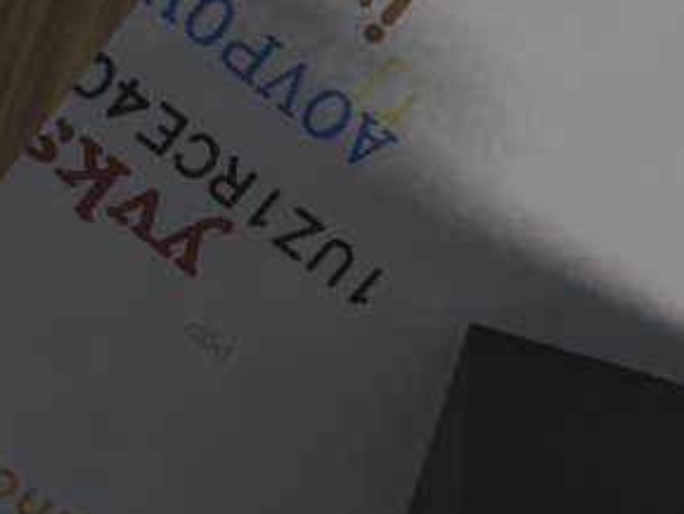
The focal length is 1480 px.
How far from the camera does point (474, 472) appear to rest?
0.13 meters

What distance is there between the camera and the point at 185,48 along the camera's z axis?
6.22 inches

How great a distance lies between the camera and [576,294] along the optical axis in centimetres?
16.3

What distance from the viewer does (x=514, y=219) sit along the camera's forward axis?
0.16m

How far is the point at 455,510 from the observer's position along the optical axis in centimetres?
12.9

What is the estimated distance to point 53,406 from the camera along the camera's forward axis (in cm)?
17.3

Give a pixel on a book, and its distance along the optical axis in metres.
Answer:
[621,133], 0.156 metres

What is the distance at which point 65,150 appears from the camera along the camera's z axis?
16.3 cm
